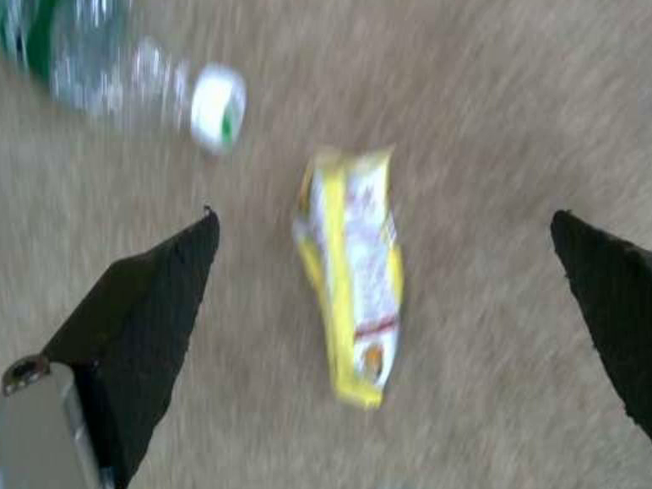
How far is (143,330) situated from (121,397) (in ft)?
0.037

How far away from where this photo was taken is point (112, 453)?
0.079 m

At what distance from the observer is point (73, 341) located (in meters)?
0.078

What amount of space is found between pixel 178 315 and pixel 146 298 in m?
0.014

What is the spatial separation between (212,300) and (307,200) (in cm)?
7.4

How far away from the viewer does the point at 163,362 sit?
0.094 metres

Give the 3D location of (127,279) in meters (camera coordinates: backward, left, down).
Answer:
(-0.092, 0.043, 0.006)

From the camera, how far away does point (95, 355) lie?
0.243 feet

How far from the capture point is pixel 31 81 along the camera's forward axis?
10.62 inches

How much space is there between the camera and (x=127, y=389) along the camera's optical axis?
3.17 inches

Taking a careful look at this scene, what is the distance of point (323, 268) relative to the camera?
0.682ft

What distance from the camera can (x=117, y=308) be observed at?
0.276 feet

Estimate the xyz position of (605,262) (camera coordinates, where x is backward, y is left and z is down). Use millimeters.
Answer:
(-95, -68, 3)

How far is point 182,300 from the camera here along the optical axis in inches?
4.10

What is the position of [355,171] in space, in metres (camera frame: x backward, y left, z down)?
(-0.212, -0.016, -0.029)

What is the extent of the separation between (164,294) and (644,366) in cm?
10.6
